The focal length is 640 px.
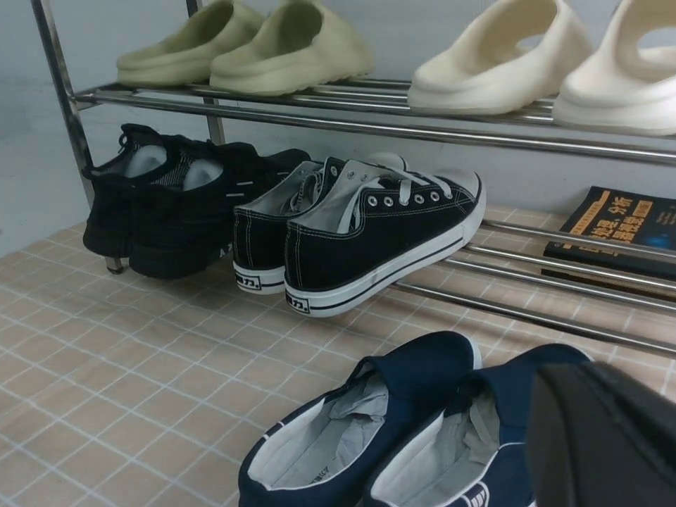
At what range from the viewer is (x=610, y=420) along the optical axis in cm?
10.0

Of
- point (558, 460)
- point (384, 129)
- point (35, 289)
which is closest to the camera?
point (558, 460)

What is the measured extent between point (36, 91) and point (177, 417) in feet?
4.18

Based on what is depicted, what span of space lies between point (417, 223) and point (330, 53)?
233mm

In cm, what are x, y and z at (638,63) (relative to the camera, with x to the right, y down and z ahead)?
(24.6, -15.6, 54.0)

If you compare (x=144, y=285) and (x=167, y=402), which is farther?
(x=144, y=285)

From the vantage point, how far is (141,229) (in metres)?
0.67

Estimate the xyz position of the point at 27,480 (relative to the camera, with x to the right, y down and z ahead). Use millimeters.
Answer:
(-246, 180, 494)

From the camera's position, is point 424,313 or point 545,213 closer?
point 424,313

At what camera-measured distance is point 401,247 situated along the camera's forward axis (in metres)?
0.63

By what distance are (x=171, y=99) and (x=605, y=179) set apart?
0.62 metres

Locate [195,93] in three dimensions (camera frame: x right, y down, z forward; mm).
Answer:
(-166, -186, 736)

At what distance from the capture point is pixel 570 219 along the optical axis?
0.88 m

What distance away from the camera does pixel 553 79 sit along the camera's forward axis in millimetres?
565

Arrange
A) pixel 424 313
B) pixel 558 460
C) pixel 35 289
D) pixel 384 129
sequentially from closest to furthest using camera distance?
pixel 558 460, pixel 384 129, pixel 424 313, pixel 35 289

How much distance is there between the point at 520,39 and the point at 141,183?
418 mm

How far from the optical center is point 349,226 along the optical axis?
61.3cm

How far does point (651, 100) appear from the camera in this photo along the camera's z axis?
1.505ft

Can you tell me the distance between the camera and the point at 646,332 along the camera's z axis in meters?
0.62

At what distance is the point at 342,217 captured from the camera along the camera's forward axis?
0.62 m

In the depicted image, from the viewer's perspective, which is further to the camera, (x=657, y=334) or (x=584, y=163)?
(x=584, y=163)

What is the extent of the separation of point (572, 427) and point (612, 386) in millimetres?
16

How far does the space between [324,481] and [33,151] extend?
1.22m
